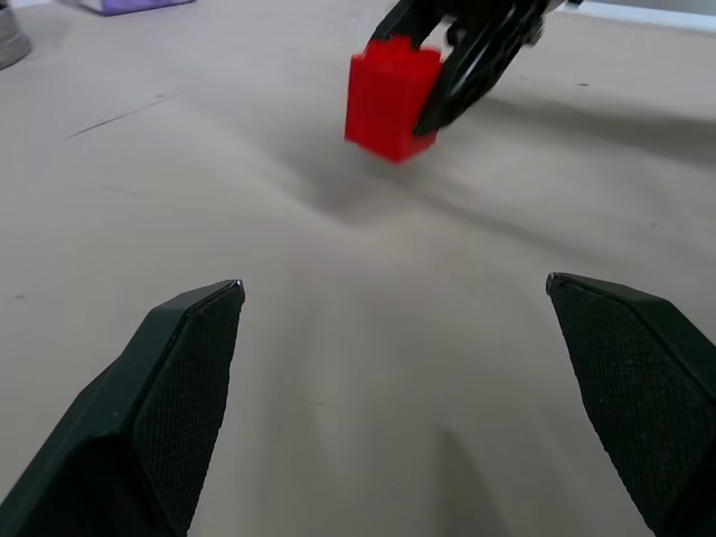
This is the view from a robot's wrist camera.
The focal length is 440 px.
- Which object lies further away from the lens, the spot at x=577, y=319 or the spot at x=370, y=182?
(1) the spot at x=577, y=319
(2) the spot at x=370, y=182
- 2
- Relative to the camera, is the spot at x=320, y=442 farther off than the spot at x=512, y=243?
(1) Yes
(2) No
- 2
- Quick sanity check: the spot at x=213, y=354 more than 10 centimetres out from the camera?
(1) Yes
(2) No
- 2
